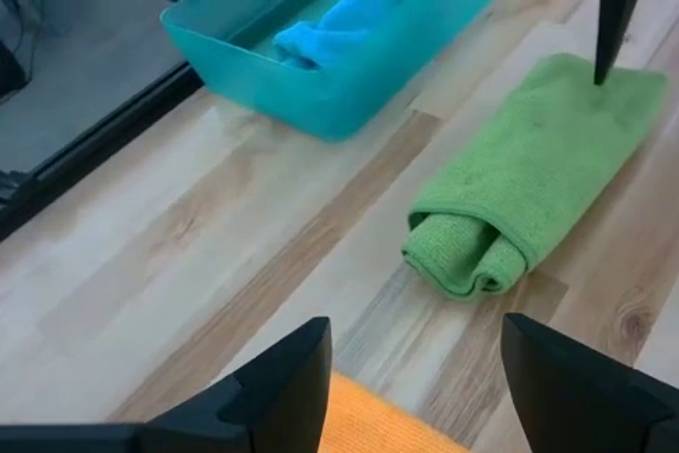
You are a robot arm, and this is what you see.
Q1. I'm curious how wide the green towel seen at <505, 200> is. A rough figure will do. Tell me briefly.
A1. The green towel seen at <505, 200> is roughly 3 inches across.

